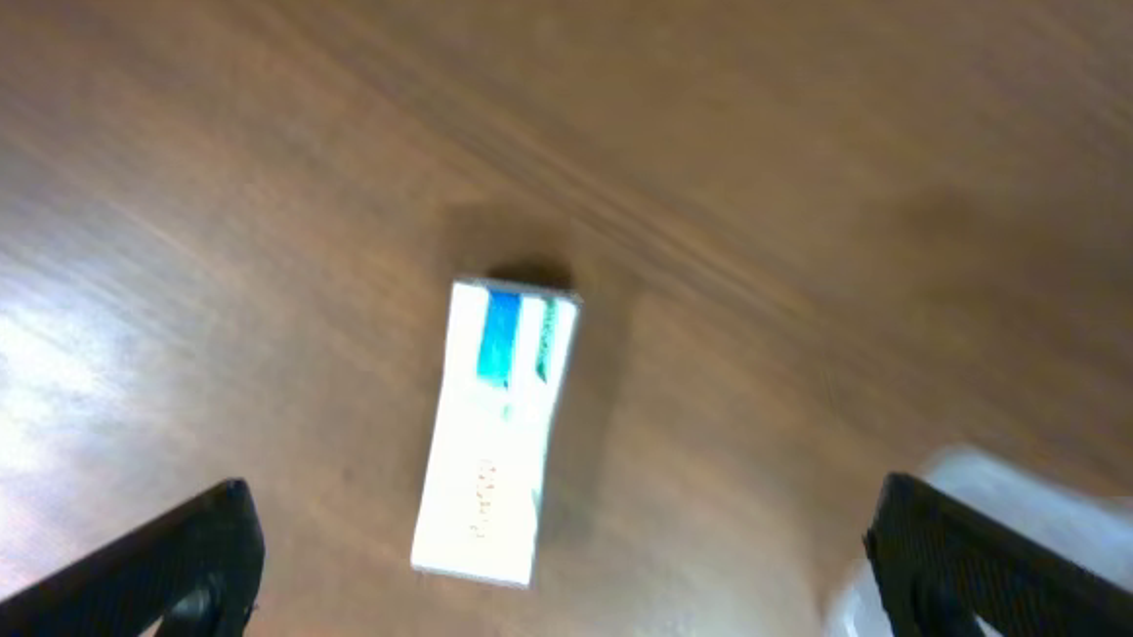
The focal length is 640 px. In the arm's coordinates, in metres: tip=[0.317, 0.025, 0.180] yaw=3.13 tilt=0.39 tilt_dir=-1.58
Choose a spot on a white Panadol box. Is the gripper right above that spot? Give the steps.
White Panadol box: pixel (512, 321)
Where the gripper would land: (570, 347)
Offset right in the image ≈ -0.022 m
Offset up in the image ≈ 0.011 m
Image right, in the arm's axes = (cos(yaw), sin(yaw)) = (cos(3.13), sin(3.13)) = (-1.000, 0.012)
Image up, in the arm's axes = (-sin(yaw), cos(yaw)) = (-0.012, -1.000)
Move = offset right · image right + offset up · image up = -0.022 · (-1.000, 0.012) + 0.011 · (-0.012, -1.000) = (0.022, -0.011) m
New position = tip + move = (0.317, 0.025) + (0.022, -0.011) = (0.339, 0.014) m
Length of the move = √(0.022² + (-0.011)²) = 0.025 m
Lined up (within 0.02 m)? 0.025 ≥ 0.02, so no
